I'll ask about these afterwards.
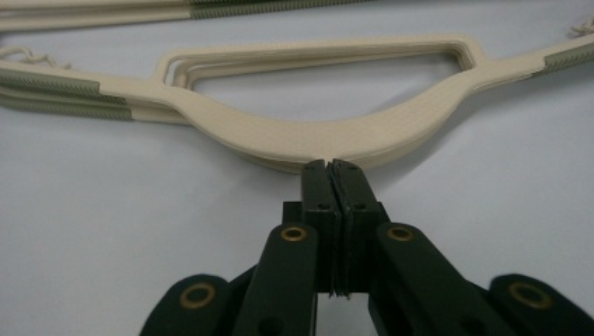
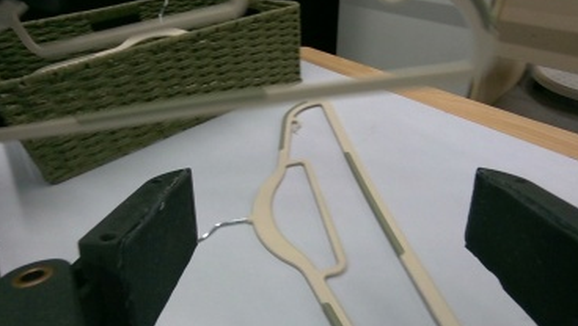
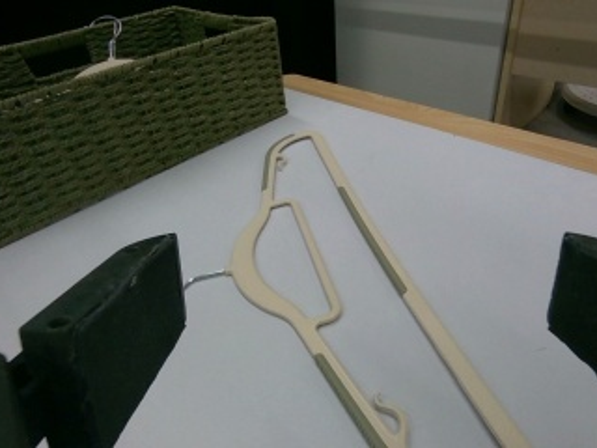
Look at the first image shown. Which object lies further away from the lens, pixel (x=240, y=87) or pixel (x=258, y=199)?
Pixel (x=240, y=87)
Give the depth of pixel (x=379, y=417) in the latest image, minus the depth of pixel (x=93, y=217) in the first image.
86 mm
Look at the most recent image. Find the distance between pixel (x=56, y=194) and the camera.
413 mm
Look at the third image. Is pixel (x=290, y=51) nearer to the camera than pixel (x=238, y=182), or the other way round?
Pixel (x=238, y=182)
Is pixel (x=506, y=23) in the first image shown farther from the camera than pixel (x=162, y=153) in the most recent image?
No
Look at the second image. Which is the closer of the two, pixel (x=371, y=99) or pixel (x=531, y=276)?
Pixel (x=531, y=276)
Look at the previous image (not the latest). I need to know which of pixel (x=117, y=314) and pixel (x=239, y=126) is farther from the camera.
Pixel (x=239, y=126)
